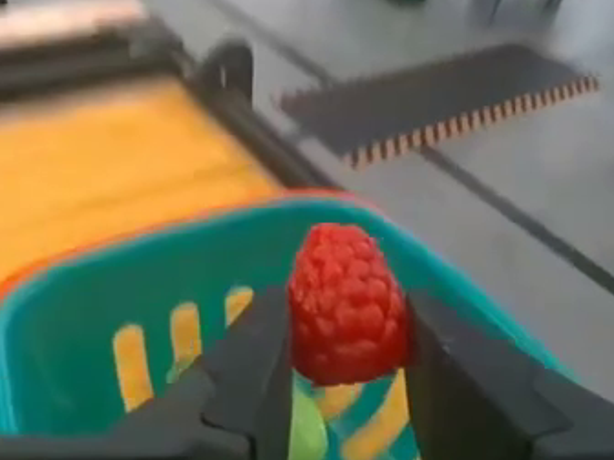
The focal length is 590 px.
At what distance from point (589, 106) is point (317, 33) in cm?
119.8

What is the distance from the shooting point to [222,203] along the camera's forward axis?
384 mm

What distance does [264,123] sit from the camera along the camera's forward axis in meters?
0.439

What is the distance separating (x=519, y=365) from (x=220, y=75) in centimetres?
44.3

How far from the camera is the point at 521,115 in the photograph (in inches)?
93.61

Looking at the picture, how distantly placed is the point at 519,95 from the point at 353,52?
2.341 ft

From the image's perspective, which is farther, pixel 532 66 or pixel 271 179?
pixel 532 66

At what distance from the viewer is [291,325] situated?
99 millimetres

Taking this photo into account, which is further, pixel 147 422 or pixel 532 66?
pixel 532 66

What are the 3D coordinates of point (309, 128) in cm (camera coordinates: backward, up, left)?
(-202.2, 34.4, -0.6)

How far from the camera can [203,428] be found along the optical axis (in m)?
0.060

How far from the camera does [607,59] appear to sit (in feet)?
9.600

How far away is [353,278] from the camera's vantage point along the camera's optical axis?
0.110m

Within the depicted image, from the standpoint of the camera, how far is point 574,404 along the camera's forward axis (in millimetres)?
67

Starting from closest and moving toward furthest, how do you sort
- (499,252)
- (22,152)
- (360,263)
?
(360,263)
(22,152)
(499,252)

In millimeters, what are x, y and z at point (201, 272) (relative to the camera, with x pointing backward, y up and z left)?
(-249, -18, 44)

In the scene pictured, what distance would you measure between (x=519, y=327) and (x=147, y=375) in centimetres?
15.3

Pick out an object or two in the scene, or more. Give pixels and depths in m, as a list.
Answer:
- red raspberry (348, 303): 0.106 m
